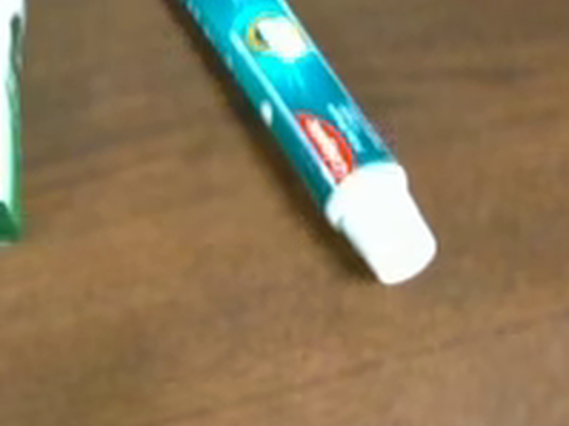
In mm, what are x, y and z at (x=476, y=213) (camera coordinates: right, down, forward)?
(50, 0, 257)

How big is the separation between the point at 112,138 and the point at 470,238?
0.102 m

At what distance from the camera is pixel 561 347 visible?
23.6 cm

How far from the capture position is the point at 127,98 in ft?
0.894

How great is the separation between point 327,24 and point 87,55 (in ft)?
0.247

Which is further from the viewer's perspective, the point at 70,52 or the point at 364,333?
the point at 70,52

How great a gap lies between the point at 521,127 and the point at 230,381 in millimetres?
114

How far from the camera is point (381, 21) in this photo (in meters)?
0.296

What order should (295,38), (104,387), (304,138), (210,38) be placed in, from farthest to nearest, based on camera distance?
1. (210,38)
2. (295,38)
3. (304,138)
4. (104,387)

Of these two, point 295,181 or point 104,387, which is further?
point 295,181

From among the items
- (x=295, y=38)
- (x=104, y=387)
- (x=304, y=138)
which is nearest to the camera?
(x=104, y=387)

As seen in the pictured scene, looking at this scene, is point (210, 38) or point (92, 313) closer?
point (92, 313)

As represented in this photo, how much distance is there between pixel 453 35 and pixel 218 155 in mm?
85

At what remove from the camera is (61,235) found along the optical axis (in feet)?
0.804

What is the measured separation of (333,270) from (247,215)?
0.090 feet

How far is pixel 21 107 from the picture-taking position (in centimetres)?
26.9

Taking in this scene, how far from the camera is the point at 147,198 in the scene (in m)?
0.253

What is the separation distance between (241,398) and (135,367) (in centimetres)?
2.7

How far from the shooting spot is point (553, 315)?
241 millimetres

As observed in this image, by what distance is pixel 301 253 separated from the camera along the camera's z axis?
0.810 ft

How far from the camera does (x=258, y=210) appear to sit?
25.4 centimetres

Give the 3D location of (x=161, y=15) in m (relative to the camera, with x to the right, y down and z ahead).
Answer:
(-0.039, -0.062, 0.292)

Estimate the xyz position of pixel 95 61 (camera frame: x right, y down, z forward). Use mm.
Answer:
(-58, -46, 280)
